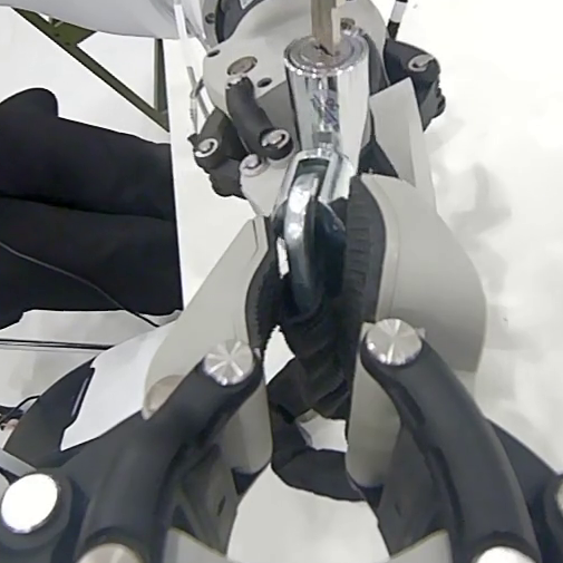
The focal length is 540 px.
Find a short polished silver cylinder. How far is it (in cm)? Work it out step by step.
Location: (327, 87)
Opposite edges: (295, 114), (368, 114)
Size in pixels = 368 − 295 = 73 px
Physical size ≈ 1.7 cm
Distance = focal length × physical size / size in pixels = 540 × 1.7 / 73 = 12.6 cm
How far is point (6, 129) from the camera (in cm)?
79.8
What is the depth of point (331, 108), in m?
0.123
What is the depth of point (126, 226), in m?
0.763
